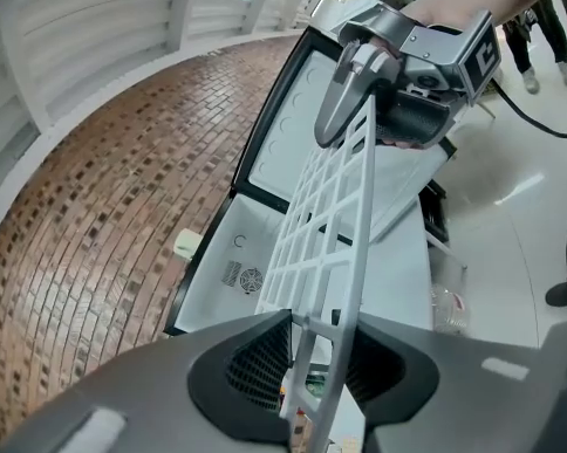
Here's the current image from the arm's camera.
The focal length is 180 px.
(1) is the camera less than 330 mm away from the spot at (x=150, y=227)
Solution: No
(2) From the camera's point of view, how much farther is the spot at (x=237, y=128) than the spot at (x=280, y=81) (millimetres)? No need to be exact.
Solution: 785 mm
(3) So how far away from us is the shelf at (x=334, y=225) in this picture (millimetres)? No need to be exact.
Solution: 107 mm
